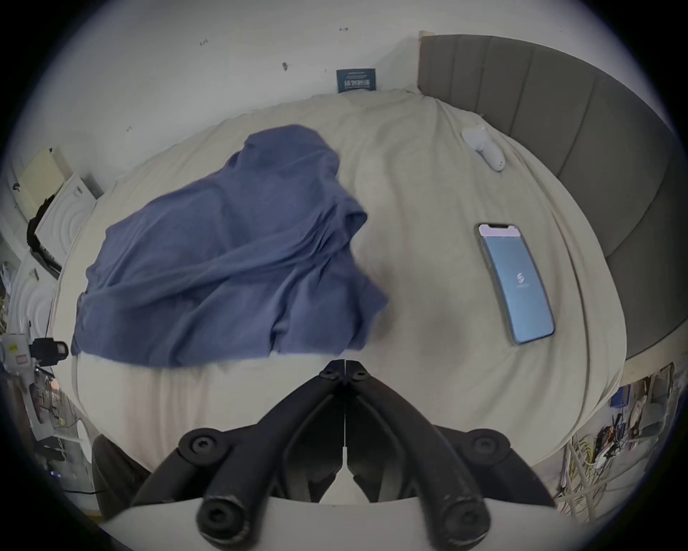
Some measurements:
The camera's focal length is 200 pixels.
Operator: I want to know how far the shirt at (223, 260) is from the camera. No need to be exact.
Robot: 193 mm
Operator: I want to know how far point (480, 311) is from the camera. No need to be exact.
Robot: 159 mm
Operator: I want to know how far the phone at (516, 282) is from the camera. No need to be exact.
Robot: 164 mm
Operator: I want to know how far point (202, 181) is from the camera. No need to be exact.
Robot: 306 mm
Operator: I want to know how far point (441, 334) is from the camera. No need to be exact.
Robot: 154 mm
Operator: I want to know how far point (258, 139) is from the camera. No need to be exact.
Robot: 268 mm
Operator: What is the distance between the camera and point (391, 403)? No need to be exact.
Robot: 67 mm
